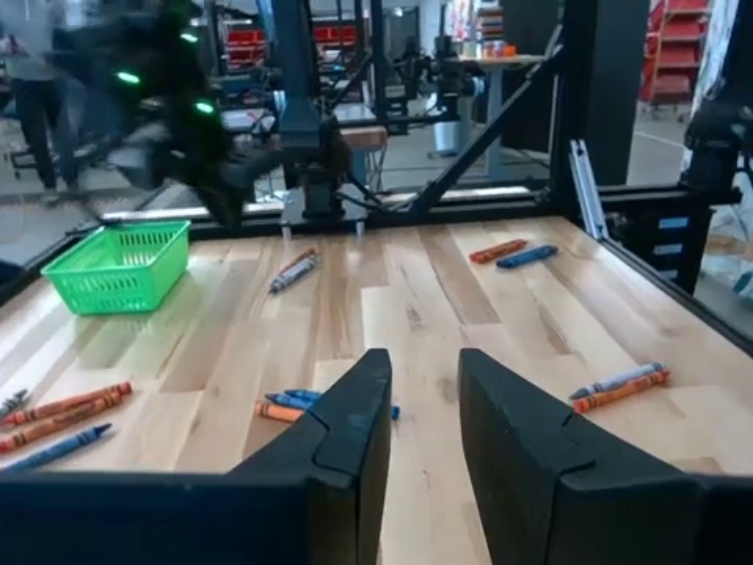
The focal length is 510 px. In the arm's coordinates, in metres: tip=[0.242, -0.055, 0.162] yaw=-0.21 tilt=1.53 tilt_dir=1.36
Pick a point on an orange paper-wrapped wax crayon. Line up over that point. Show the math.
Orange paper-wrapped wax crayon: pixel (105, 402)
Where the gripper would land: below the image
Offset right in the image ~ -0.236 m
Offset up in the image ~ 0.236 m
Image right, in the arm's axes = (cos(yaw), sin(yaw)) = (cos(-0.21), sin(-0.21)) = (0.978, -0.208)
Image up, in the arm's axes = (-sin(yaw), cos(yaw)) = (0.208, 0.978)
Move = offset right * image right + offset up * image up = -0.236 * (0.978, -0.208) + 0.236 * (0.208, 0.978) = (-0.182, 0.280) m
New position = tip + move = (0.242, -0.055) + (-0.182, 0.280) = (0.060, 0.225) m
Length of the move = sqrt((-0.182)**2 + 0.280**2) = 0.334 m
Lined up before the move (within 0.02 m)? 0.334 >= 0.02, so no
